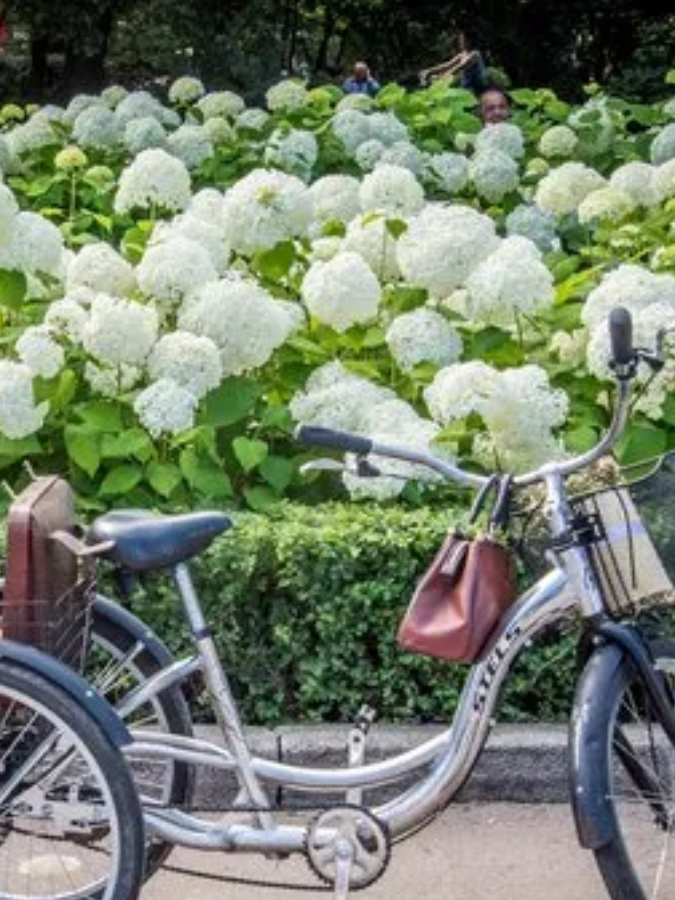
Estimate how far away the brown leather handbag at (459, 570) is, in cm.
450.4
